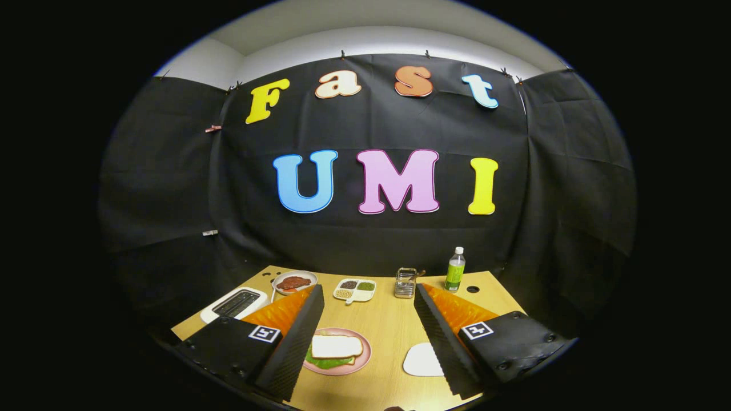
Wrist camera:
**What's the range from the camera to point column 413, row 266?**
34.5 inches

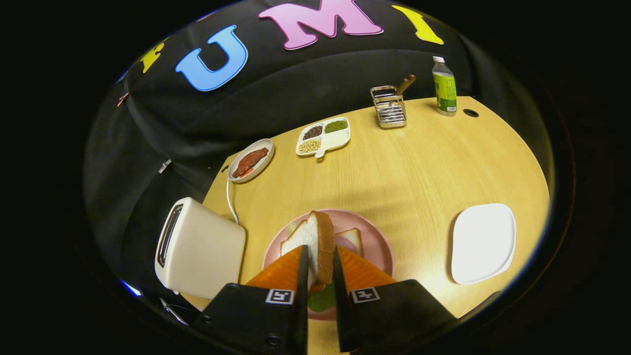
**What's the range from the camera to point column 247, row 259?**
10.9 inches

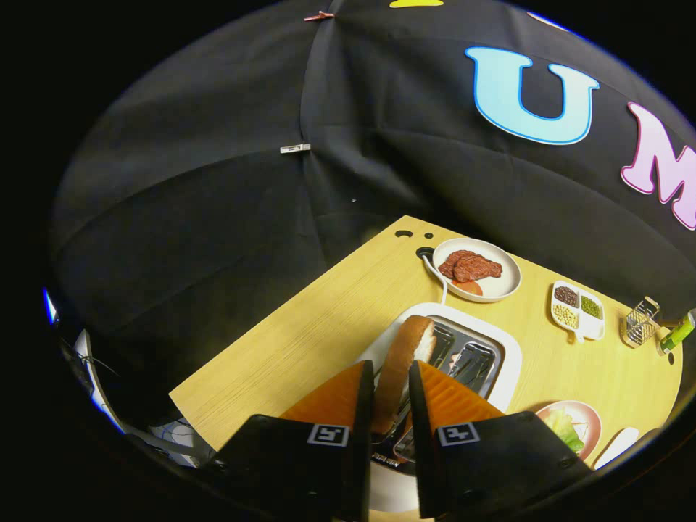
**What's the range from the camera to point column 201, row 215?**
21.2 inches

